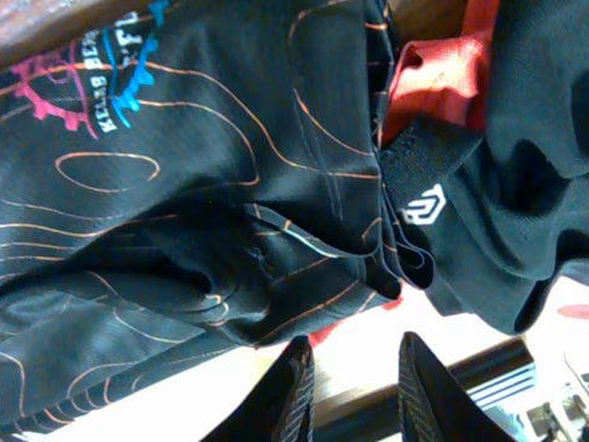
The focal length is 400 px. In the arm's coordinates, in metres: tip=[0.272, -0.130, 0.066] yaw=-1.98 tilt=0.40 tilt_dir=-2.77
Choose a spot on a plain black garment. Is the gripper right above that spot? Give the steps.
Plain black garment: pixel (578, 149)
Where the gripper would land: (304, 207)
Gap right in the image ~ 0.086 m
Gap up in the image ~ 0.022 m
Image right, in the arm's axes = (cos(yaw), sin(yaw)) = (cos(-1.98), sin(-1.98)) = (-0.398, -0.917)
Image up, in the arm's axes = (-sin(yaw), cos(yaw)) = (0.917, -0.398)
Move = gap right * image right + gap up * image up = 0.086 * (-0.398, -0.917) + 0.022 * (0.917, -0.398) = (-0.014, -0.088) m
New position = tip + move = (0.272, -0.130) + (-0.014, -0.088) = (0.258, -0.218) m
Distance to move = sqrt((-0.014)**2 + (-0.088)**2) = 0.089 m
Lined up (within 0.02 m)? 0.089 >= 0.02, so no
